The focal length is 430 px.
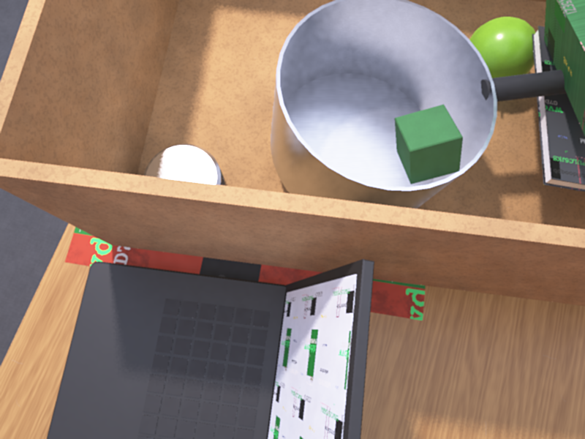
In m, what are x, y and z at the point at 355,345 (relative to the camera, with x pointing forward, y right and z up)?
(0.264, 0.038, -0.077)

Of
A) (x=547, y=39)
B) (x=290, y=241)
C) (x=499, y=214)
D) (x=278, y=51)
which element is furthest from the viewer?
(x=278, y=51)

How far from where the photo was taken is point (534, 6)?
565mm

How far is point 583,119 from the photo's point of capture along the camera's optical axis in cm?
35.5

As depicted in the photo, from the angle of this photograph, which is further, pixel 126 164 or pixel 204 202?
pixel 126 164

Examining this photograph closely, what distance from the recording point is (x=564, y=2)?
37.4 cm

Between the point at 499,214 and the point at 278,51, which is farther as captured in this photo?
the point at 278,51

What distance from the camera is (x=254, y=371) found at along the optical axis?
17.23 inches

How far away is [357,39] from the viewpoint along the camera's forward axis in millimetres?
464

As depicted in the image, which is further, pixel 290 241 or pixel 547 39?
pixel 547 39

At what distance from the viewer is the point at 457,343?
456 mm

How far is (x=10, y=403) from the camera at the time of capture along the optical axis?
443mm

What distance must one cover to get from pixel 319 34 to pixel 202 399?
382 mm

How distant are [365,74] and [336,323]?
0.33m

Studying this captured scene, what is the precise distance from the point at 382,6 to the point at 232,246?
0.897 feet

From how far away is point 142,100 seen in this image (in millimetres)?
496

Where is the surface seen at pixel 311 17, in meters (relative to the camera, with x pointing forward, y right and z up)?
(0.399, 0.017, 0.185)

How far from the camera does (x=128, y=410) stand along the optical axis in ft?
1.41

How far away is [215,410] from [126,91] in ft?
1.10

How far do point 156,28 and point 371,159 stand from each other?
0.29 metres

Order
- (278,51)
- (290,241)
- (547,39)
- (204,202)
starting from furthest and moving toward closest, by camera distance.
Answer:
(278,51) > (547,39) > (290,241) > (204,202)

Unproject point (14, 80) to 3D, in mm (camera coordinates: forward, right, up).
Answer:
(292, -187, 94)

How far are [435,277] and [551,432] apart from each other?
0.20 metres
